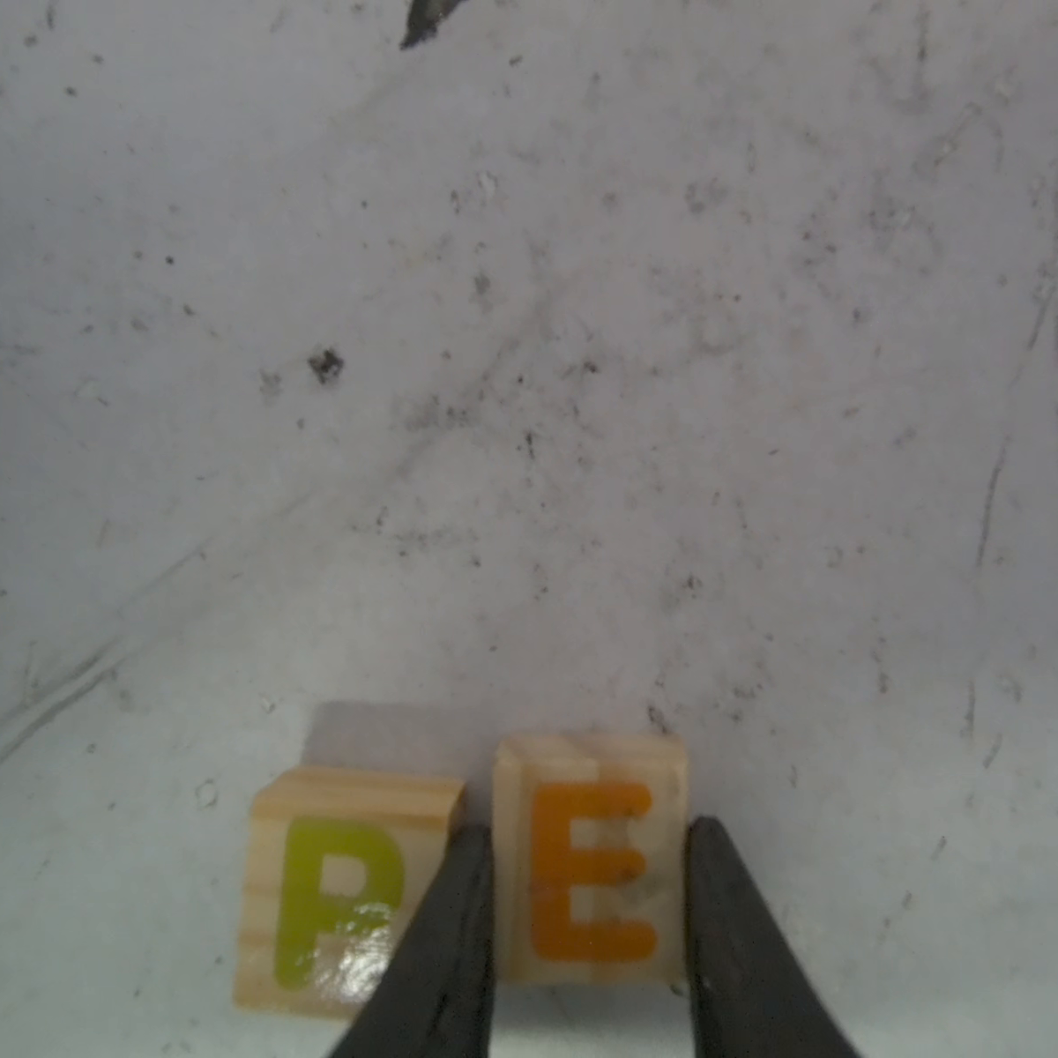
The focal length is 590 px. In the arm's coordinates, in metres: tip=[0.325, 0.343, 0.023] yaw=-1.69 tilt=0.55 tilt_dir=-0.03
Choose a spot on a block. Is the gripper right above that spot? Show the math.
Block: pixel (592, 795)
Where the gripper would land: (589, 855)
Gap right in the image: about 0.001 m
Gap up in the image: about 0.011 m
Image right, in the arm's axes = (cos(yaw), sin(yaw)) = (cos(-1.69), sin(-1.69)) = (-0.119, -0.993)
Image up, in the arm's axes = (-sin(yaw), cos(yaw)) = (0.993, -0.119)
Move = gap right * image right + gap up * image up = 0.001 * (-0.119, -0.993) + 0.011 * (0.993, -0.119) = (0.011, -0.002) m
Target = tip + move = (0.325, 0.343) + (0.011, -0.002) = (0.336, 0.341) m
Distance to move = sqrt(0.011^2 + (-0.002)^2) = 0.011 m
Lined up (within 0.02 m)? 0.011 < 0.02, so yes
